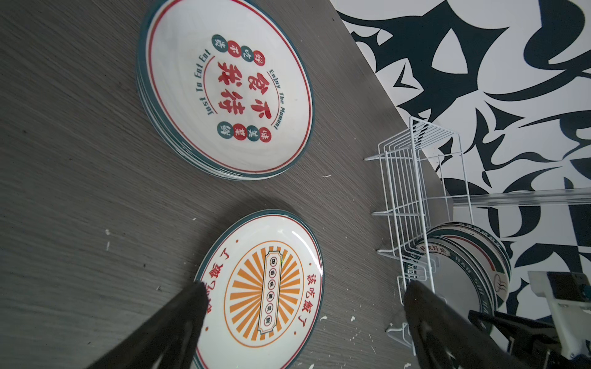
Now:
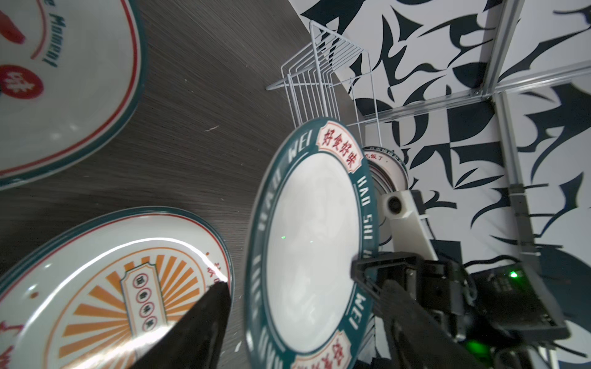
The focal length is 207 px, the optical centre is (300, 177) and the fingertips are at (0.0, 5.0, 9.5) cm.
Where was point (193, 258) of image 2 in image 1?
[301, 263]
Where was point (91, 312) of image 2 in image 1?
[250, 268]
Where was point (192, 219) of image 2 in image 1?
[308, 232]
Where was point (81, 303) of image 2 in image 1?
[248, 258]
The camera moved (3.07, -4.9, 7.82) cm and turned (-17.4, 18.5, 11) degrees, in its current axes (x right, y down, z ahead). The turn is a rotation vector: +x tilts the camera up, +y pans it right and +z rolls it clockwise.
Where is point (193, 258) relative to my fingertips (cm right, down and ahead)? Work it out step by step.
In image 1: (301, 263)
Lens distortion: small
With the camera's turn undone = (301, 263) rotated by (17.4, -18.5, -11) degrees = (245, 202)
Parallax in y = 202 − 258 = -56 px
Pixels from centre = 202 − 177 = 25 px
Depth = (focal length × move down − pixels from centre × move ahead) / parallax = (207 × (-4.9) − 25 × 7.82) / (-56) = (-1014.3 − 195.5) / (-56) = -1209.8 / (-56) = 21.6 cm
Right of the camera ≈ -11.2 cm
Down from the camera ≈ 7.9 cm
From the fingertips = (right, down, depth) − fingertips = (-11.2, 7.9, 21.6) − (0.0, 5.0, 9.5) = (-11.2, 2.9, 12.1) cm
Between the fingers? no
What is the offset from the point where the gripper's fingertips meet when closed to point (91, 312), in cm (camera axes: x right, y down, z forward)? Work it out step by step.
In image 1: (250, 268)
Lens distortion: small
With the camera's turn undone = (250, 268) rotated by (17.4, -18.5, -11) degrees = (193, 221)
Parallax in x = 193 − 91 = 102 px
Pixels from centre = 193 − 300 = -107 px
Depth = (focal length × move right − pixels from centre × move ahead) / parallax = (207 × 3.07 − (-107) × 7.82) / 102 = (635.49 − (-836.74)) / 102 = 1472.23 / 102 = 14.4 cm
Right of the camera ≈ -14.6 cm
Down from the camera ≈ 8.9 cm
From the fingertips = (right, down, depth) − fingertips = (-14.6, 8.9, 14.4) − (0.0, 5.0, 9.5) = (-14.6, 3.9, 4.9) cm
Between the fingers? no
